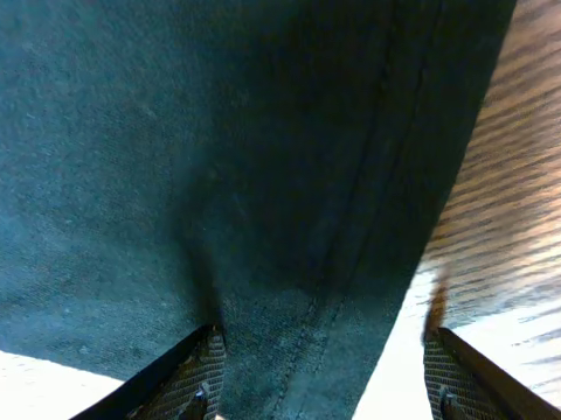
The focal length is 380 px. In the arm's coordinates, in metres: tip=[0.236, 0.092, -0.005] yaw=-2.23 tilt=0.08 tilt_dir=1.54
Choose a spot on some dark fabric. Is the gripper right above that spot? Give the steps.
Dark fabric: pixel (264, 118)
Going straight down, the gripper lands at: (323, 331)
Gap right in the picture ≈ -0.013 m
Gap up in the picture ≈ 0.056 m
Picture right, in the arm's axes = (cos(yaw), sin(yaw)) = (cos(-2.23), sin(-2.23)) = (-0.612, -0.790)
Picture up, in the arm's axes = (-sin(yaw), cos(yaw)) = (0.790, -0.612)
Move = gap right * picture right + gap up * picture up = -0.013 * (-0.612, -0.790) + 0.056 * (0.790, -0.612) = (0.052, -0.024) m
Goal = tip + move = (0.236, 0.092) + (0.052, -0.024) = (0.288, 0.068) m
Distance to move = sqrt(0.052^2 + (-0.024)^2) = 0.057 m
Lined up (within 0.02 m)? 0.057 >= 0.02, so no
